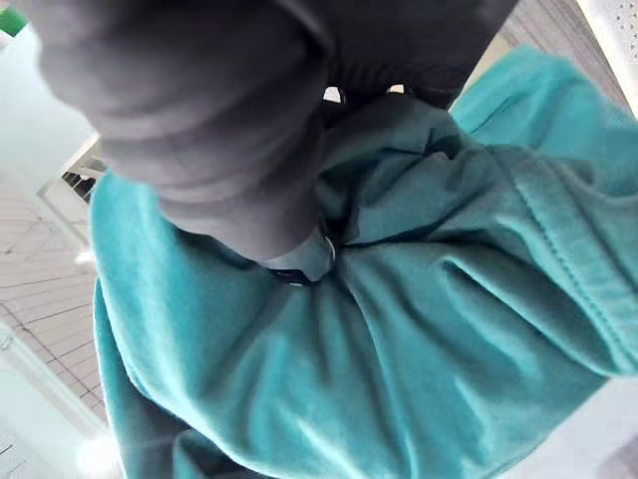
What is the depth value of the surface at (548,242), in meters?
The surface at (548,242) sits about 0.073 m away.
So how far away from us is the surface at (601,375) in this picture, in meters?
Somewhere near 0.075 m.
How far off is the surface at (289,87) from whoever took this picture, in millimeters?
The surface at (289,87) sits about 51 mm away.
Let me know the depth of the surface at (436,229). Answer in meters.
Estimated at 0.083 m.
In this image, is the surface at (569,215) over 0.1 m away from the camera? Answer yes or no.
no
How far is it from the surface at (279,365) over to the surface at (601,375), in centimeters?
About 8.3 cm.
